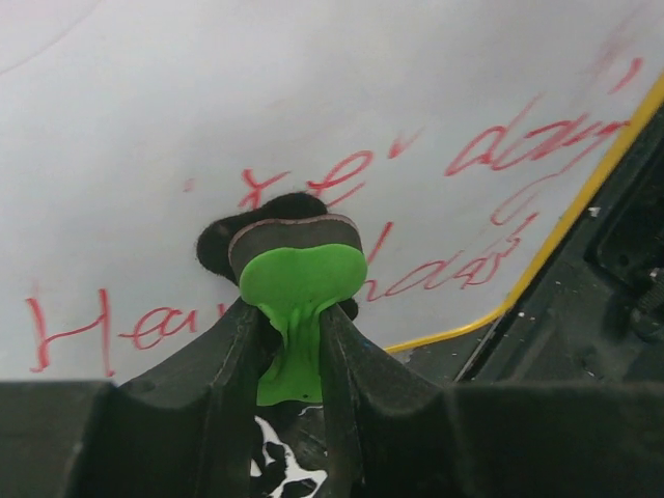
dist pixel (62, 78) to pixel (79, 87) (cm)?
0.3 centimetres
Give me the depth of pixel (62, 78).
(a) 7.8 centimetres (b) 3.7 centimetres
a
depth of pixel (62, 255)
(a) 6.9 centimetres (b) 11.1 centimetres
b
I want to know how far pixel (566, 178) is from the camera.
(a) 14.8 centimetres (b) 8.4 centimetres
a
